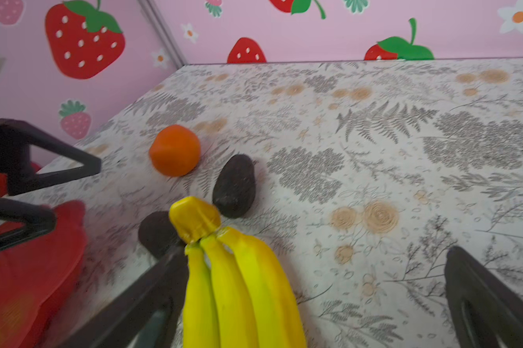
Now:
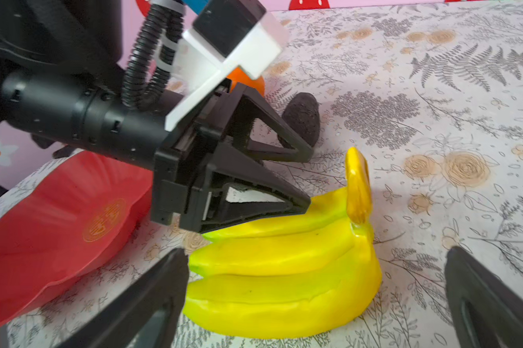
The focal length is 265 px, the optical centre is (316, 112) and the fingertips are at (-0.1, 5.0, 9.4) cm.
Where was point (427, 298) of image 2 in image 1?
[351, 346]
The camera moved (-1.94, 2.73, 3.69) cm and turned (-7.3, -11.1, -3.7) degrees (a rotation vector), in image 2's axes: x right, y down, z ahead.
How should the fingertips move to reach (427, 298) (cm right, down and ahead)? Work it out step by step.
Same point in image 1: (351, 346)
Lens distortion: small
Without the rotation = (351, 346) rotated by (7.3, 11.1, 3.7) degrees = (386, 302)
Disparity in x = 386 - 427 = -41 px
Pixels from centre = 386 - 316 = 70 px
Depth = (focal length * move right - pixels from centre * move ahead) / disparity = (265 * (-1.94) - 70 * 3.69) / (-41) = (-514.1 - 258.3) / (-41) = -772.4 / (-41) = 18.8 cm
Right of the camera: about 7.9 cm
Down from the camera: about 12.4 cm
Offset = (right, down, depth) - fingertips = (7.9, 12.4, 18.8) - (-0.1, 5.0, 9.4) = (8.0, 7.4, 9.4) cm
Between the fingers? no
